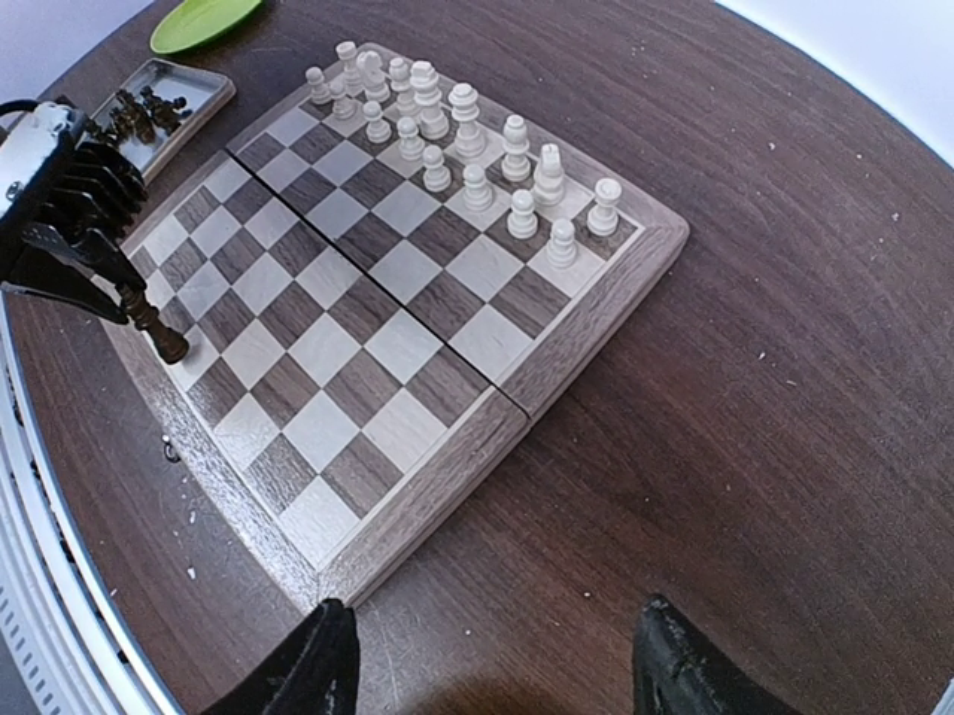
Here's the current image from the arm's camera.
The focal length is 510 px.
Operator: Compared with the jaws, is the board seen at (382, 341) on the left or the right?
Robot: Left, no doubt.
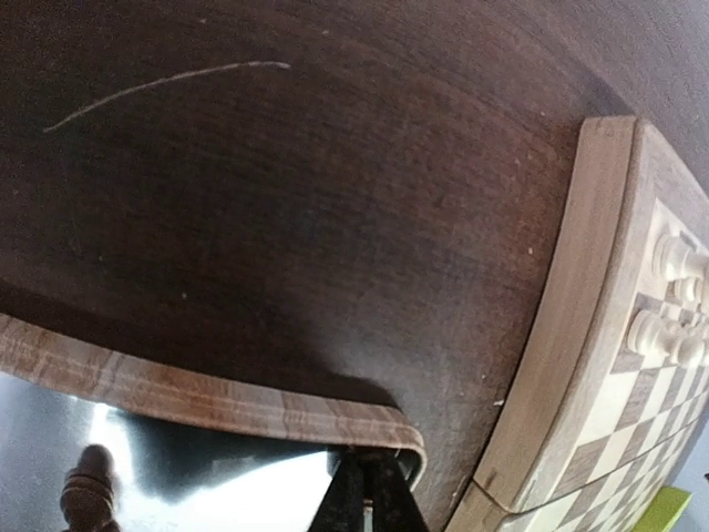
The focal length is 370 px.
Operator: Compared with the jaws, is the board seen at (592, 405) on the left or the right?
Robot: Right, no doubt.
